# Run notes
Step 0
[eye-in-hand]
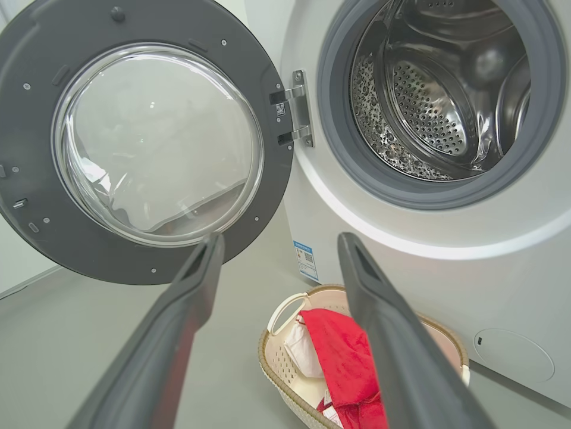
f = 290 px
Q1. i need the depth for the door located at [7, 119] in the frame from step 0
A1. The door located at [7, 119] in the frame from step 0 sits about 33.4 cm away.

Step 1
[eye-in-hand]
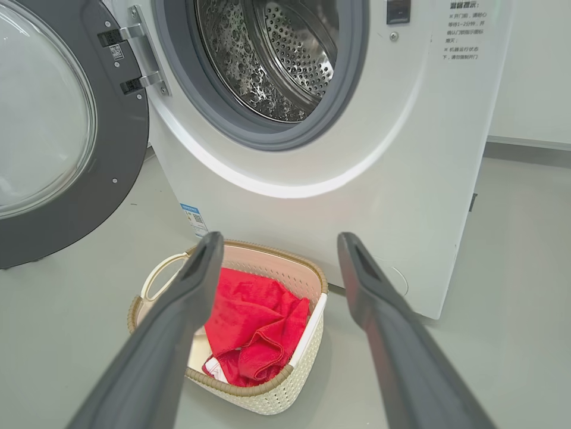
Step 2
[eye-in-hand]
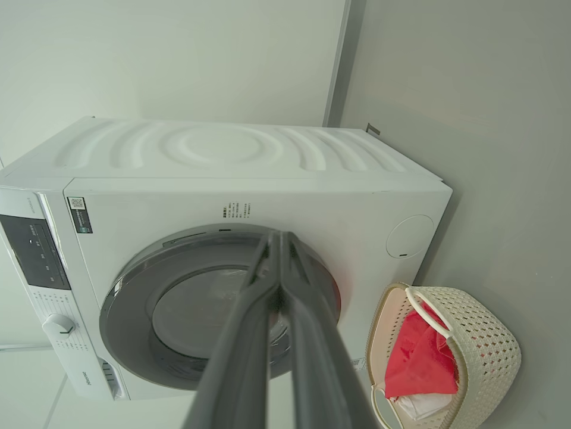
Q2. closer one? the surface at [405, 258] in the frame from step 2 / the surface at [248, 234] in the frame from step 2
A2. The surface at [248, 234] in the frame from step 2 is nearer the lens.

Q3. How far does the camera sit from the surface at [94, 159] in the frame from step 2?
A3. 54.9 cm, roughly.

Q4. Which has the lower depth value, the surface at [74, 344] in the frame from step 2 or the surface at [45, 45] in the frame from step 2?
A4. The surface at [74, 344] in the frame from step 2, it seems.

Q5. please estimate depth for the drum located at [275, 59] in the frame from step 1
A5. Depth: 80.3 cm.

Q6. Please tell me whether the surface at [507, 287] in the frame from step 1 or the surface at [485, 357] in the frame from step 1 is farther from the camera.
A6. It's the surface at [507, 287] in the frame from step 1.

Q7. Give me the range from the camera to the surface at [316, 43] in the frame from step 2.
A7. Roughly 99.2 cm from the viewpoint.

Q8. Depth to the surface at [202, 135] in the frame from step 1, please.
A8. Its depth is about 55.0 cm.

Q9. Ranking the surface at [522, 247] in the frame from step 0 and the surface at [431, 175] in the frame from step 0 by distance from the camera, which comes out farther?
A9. That would be the surface at [431, 175] in the frame from step 0.

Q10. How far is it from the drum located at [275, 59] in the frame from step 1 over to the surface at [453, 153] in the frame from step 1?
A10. About 61.9 cm.

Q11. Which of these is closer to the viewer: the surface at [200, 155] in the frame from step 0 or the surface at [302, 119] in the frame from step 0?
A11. That would be the surface at [200, 155] in the frame from step 0.

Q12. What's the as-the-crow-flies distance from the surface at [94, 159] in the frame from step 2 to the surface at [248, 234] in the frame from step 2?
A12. My estimate is 34.4 cm.

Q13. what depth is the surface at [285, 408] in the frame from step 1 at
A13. About 43.7 cm.

